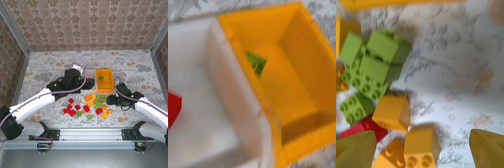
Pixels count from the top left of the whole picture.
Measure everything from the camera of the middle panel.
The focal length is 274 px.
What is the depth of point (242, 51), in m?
0.292
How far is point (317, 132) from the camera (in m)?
0.314
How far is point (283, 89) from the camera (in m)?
0.377
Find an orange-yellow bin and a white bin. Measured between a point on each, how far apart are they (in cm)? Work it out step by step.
Orange-yellow bin: pixel (332, 89), depth ≈ 33.9 cm
White bin: pixel (238, 106), depth ≈ 29.5 cm
Offset across the image ≈ 11.5 cm
Depth offset = 33.9 − 29.5 = 4.4 cm
Straight-line distance = √(offset across the image² + depth offset²) = √(11.5² + 4.4²) = 12.3 cm
